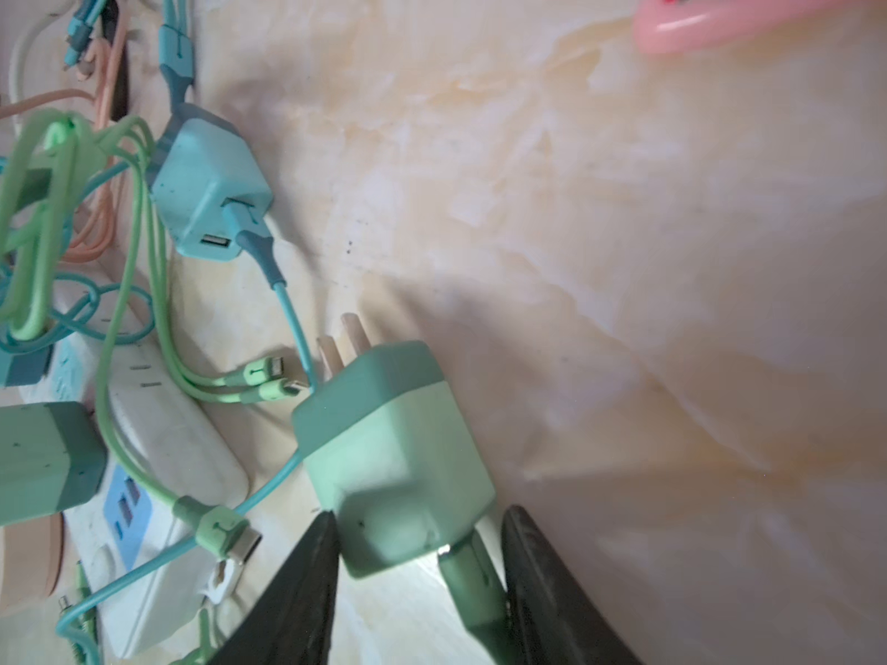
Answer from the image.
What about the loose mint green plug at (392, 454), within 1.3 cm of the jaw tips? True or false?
false
